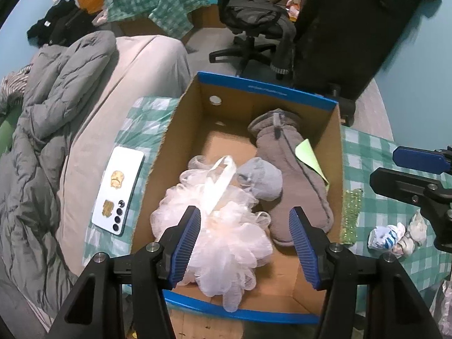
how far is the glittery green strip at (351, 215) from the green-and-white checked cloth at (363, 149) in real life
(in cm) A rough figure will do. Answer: 15 cm.
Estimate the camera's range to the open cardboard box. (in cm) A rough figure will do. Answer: 25 cm.
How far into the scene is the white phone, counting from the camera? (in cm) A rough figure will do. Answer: 27 cm.
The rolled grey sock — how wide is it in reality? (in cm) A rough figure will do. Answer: 6 cm.
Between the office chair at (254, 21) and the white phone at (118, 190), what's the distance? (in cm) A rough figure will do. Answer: 99 cm.
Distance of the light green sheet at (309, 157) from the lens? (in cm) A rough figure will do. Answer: 26 cm.
